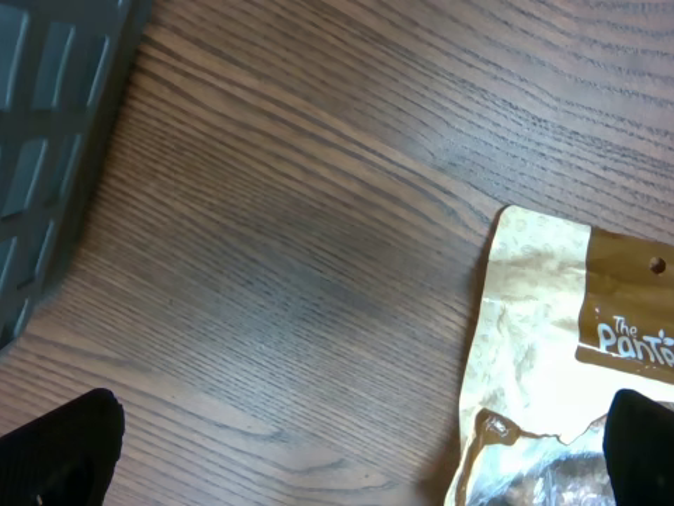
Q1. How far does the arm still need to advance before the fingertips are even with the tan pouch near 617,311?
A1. 0.103 m

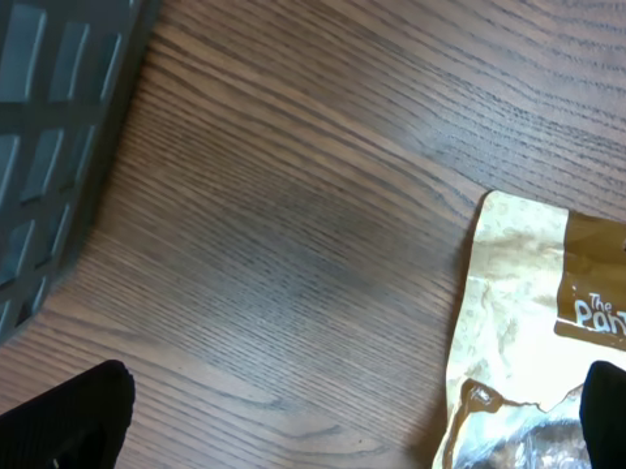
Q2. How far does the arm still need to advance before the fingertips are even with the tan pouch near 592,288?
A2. 0.103 m

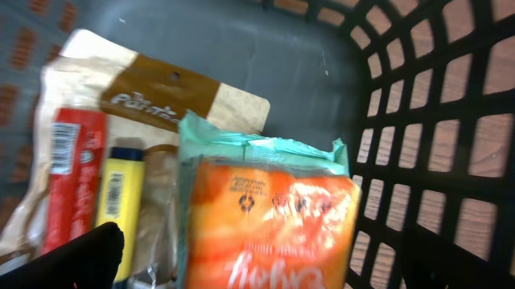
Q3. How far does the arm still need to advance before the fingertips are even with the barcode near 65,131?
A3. 0.082 m

